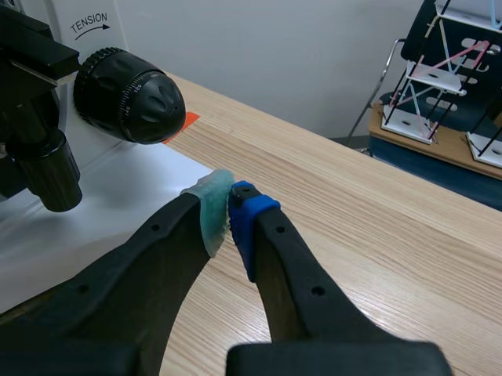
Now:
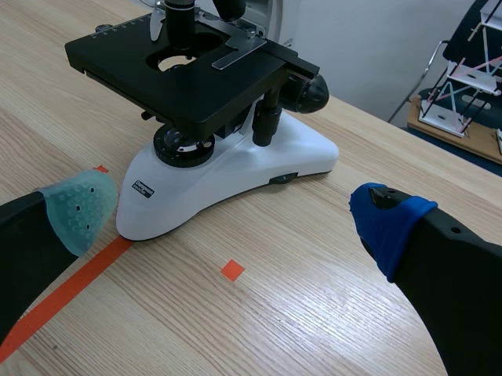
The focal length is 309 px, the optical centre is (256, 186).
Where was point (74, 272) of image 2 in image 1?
out of view
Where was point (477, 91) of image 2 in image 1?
[441, 92]
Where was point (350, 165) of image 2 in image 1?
hidden
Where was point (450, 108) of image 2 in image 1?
[414, 112]
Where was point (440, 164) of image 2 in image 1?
[401, 192]
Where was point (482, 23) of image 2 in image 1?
[438, 15]
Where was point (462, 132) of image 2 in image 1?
[429, 138]
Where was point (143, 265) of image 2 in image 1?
out of view
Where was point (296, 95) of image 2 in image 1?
[115, 114]
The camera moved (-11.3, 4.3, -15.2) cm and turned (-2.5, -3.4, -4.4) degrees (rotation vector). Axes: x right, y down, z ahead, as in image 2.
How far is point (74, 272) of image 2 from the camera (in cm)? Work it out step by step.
Same point in image 1: out of view, so can't triangulate
Depth by eye ≈ 30.7 cm
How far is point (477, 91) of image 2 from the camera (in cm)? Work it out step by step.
Same point in image 1: (441, 92)
Lens distortion: small
Without the rotation = (441, 92) rotated by (2.5, 3.4, 4.4) degrees = (477, 89)
Shift in y = 89 - 91 = -2 px, too small to triangulate
Depth by eye ≈ 103.2 cm
